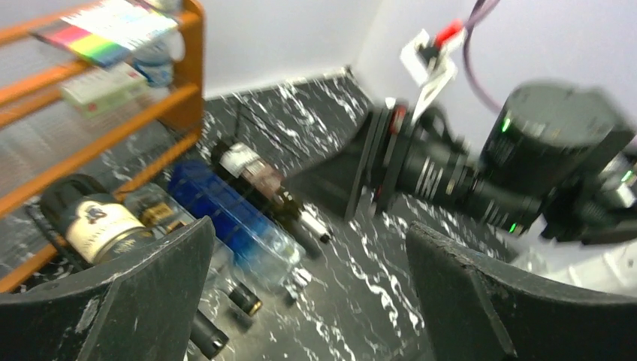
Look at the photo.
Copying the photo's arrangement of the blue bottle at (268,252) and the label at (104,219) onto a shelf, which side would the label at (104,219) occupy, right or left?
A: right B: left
B
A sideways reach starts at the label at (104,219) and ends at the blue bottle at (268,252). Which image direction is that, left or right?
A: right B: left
A
